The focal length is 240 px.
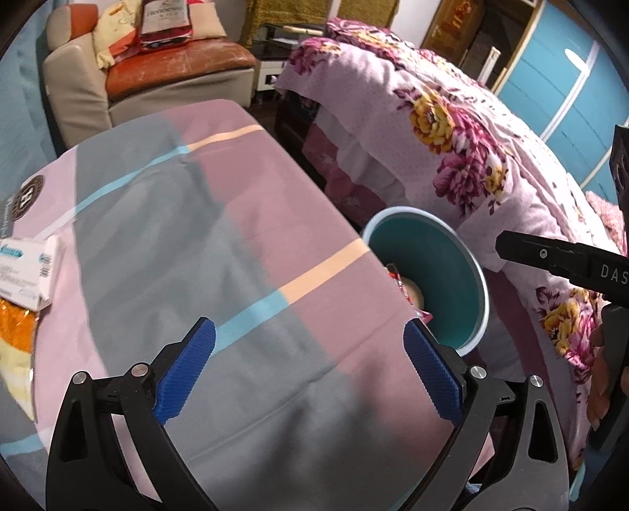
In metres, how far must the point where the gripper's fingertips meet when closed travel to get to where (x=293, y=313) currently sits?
0.048

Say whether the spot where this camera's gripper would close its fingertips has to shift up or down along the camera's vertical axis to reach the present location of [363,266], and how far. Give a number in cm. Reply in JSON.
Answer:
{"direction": "up", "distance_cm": 2.5}

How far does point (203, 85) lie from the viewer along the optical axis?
2.396ft

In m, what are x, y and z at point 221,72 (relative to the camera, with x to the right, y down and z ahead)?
(-0.352, -0.747, 0.728)

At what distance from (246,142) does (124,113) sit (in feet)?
2.723

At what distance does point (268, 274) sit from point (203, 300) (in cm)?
5.5

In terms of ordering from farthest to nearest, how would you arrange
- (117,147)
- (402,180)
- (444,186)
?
1. (402,180)
2. (444,186)
3. (117,147)

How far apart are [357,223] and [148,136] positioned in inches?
21.12

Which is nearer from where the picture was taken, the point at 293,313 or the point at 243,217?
the point at 293,313

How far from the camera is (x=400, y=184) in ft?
1.514

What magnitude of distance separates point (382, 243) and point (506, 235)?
0.902 ft

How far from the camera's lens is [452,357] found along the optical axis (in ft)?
0.245

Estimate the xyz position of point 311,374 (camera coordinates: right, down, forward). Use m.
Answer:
(0.003, 0.084, 0.156)

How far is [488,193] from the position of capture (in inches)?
12.46

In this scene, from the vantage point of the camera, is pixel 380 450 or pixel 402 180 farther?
pixel 402 180

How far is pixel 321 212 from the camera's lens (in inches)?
9.20

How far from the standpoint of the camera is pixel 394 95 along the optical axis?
0.381 metres

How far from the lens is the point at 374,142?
454mm

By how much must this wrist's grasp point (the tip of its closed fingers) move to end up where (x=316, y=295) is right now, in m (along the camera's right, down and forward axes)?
(0.007, -0.003, 0.057)

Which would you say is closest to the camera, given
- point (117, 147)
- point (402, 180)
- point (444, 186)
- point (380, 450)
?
point (380, 450)

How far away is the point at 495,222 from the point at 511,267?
0.088 metres

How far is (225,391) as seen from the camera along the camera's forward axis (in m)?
0.137

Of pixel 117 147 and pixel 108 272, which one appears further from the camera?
pixel 117 147

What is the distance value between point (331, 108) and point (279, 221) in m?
0.457

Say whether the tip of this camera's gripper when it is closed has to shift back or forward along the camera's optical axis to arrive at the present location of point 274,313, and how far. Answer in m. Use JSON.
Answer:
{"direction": "forward", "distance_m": 0.042}

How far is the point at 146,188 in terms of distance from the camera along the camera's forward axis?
7.93 inches

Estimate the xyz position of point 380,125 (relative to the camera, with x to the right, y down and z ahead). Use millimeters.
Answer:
(148, -266, 428)
